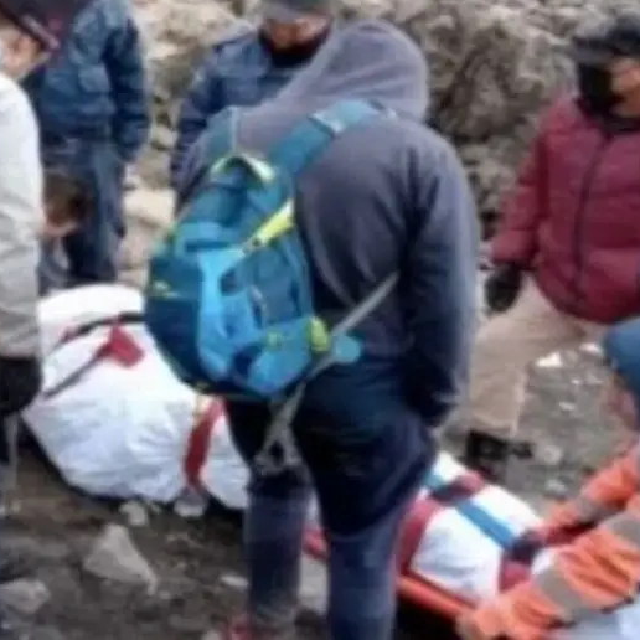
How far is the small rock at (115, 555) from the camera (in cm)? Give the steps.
Edges: (88, 548), (158, 583)
True size ≈ 21.7 cm
Size in the image = sqrt((158 - 88)^2 + (583 - 548)^2) = 78 px
Focal length ≈ 2140 px
Depth = focal length * true size / size in the image = 2140 * 21.7 / 78 = 595.4 cm
